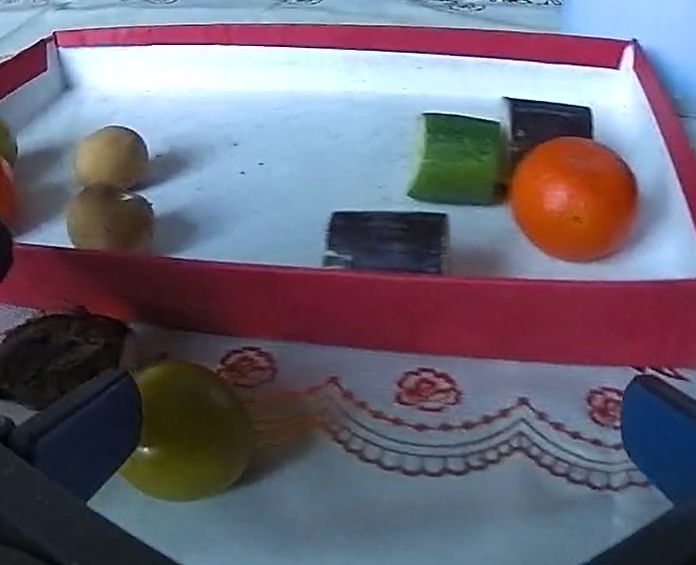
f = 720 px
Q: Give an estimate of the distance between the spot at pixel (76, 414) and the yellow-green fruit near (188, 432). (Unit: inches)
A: Between the spot at pixel (76, 414) and the yellow-green fruit near (188, 432), the distance is 2.0 in.
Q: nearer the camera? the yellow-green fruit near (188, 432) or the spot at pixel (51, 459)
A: Of the yellow-green fruit near (188, 432) and the spot at pixel (51, 459), nearest the camera position is the spot at pixel (51, 459).
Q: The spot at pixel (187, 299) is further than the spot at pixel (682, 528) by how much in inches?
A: In this image, the spot at pixel (187, 299) is behind the spot at pixel (682, 528) by roughly 5.5 in.
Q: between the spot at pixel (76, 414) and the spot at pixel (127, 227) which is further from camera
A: Ranking the spot at pixel (76, 414) and the spot at pixel (127, 227) by depth, the farther comes out as the spot at pixel (127, 227).
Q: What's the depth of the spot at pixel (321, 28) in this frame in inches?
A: Looking through the camera, the spot at pixel (321, 28) is about 13.5 in away.
